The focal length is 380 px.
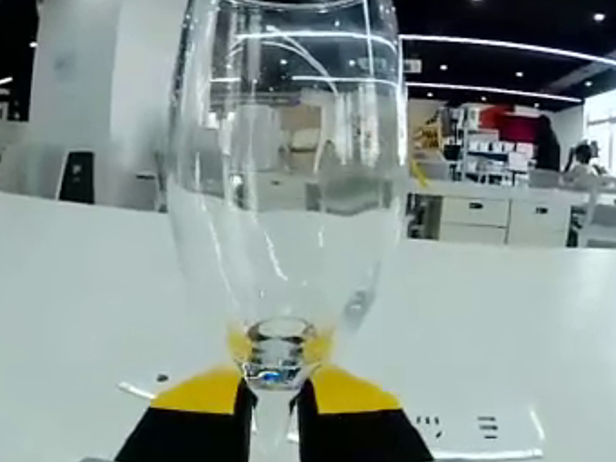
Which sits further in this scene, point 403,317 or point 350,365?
point 403,317

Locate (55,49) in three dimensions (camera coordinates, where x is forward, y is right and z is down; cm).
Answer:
(216.0, -187.2, -131.6)

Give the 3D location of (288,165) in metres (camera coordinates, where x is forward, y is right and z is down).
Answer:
(0.075, -0.004, -0.013)

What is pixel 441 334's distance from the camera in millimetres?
370

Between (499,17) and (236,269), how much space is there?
16.026 feet

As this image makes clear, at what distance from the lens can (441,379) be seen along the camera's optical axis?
0.29 meters

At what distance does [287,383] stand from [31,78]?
3.40 m

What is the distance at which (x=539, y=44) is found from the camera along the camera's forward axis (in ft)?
13.27

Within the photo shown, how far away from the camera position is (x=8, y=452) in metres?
0.15

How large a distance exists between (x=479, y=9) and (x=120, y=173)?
4.08m

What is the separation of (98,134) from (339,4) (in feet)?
8.96

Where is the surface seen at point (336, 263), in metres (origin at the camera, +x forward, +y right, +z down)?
(0.083, 0.006, 0.007)

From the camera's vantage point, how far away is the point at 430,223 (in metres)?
2.19

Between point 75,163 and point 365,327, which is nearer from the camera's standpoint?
point 365,327

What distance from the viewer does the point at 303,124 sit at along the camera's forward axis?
74mm

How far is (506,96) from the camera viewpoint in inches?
196.63

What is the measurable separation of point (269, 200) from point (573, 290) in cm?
57.2

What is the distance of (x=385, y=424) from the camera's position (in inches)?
3.45

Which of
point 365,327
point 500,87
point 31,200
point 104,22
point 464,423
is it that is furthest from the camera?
point 500,87

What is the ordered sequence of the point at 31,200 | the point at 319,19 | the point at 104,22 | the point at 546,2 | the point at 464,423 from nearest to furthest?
the point at 319,19, the point at 464,423, the point at 31,200, the point at 104,22, the point at 546,2

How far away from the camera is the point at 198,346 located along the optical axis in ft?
1.06

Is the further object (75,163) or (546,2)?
(546,2)

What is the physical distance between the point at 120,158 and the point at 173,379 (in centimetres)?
257.4
